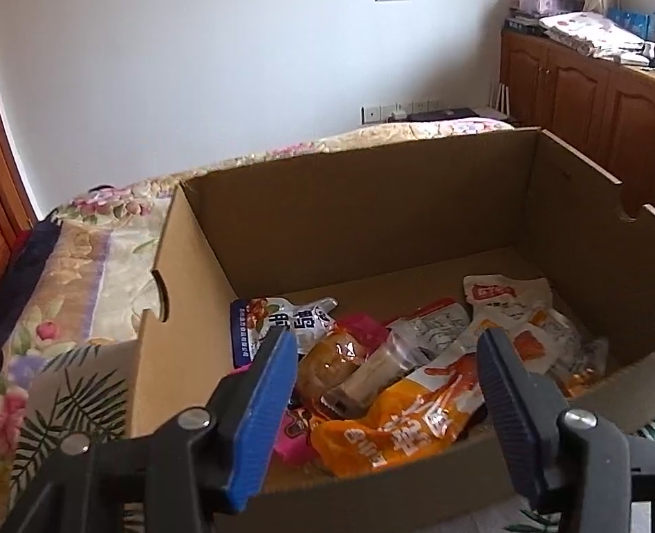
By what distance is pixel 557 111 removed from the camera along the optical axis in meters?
1.574

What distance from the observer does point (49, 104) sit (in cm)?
156.8

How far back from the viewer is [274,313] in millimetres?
330

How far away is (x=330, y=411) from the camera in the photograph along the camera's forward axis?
0.262 meters

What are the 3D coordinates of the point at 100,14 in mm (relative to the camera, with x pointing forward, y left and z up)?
(1397, 1021, 1025)

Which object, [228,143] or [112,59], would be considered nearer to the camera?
[112,59]

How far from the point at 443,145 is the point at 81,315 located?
692 millimetres

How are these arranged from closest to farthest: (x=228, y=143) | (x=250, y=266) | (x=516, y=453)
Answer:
(x=516, y=453) → (x=250, y=266) → (x=228, y=143)

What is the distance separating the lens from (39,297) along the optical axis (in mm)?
697

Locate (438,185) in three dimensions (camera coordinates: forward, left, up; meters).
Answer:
(0.334, -0.090, 0.066)

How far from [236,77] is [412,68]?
32.87 inches

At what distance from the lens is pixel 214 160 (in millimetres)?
1944

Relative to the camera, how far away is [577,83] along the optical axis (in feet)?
4.530

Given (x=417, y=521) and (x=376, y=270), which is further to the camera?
(x=376, y=270)

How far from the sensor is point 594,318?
0.288 m

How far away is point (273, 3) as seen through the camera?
5.087 feet

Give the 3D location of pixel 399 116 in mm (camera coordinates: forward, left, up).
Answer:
(1995, -347, 741)

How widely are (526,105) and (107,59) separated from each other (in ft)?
6.444

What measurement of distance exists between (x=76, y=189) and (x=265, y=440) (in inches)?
86.74

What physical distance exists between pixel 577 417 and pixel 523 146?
308 millimetres

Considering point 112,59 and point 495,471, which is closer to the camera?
point 495,471

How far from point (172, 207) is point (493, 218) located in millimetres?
271

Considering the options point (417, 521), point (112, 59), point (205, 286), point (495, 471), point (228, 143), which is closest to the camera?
point (495, 471)
